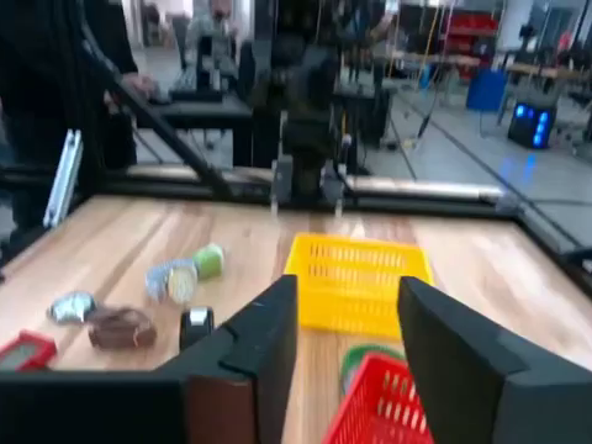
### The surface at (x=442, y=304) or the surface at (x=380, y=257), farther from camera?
The surface at (x=380, y=257).

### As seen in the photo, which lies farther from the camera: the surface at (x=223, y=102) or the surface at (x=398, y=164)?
The surface at (x=398, y=164).

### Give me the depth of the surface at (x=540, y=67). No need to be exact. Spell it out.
Four hundred twenty-nine centimetres.

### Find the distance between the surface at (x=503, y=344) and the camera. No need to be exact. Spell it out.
Seven centimetres.

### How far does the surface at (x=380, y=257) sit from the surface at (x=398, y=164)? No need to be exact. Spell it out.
Three hundred twenty-three centimetres.

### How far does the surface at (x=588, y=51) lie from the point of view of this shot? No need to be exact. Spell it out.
Four hundred one centimetres.

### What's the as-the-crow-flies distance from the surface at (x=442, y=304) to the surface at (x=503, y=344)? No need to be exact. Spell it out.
Two centimetres.

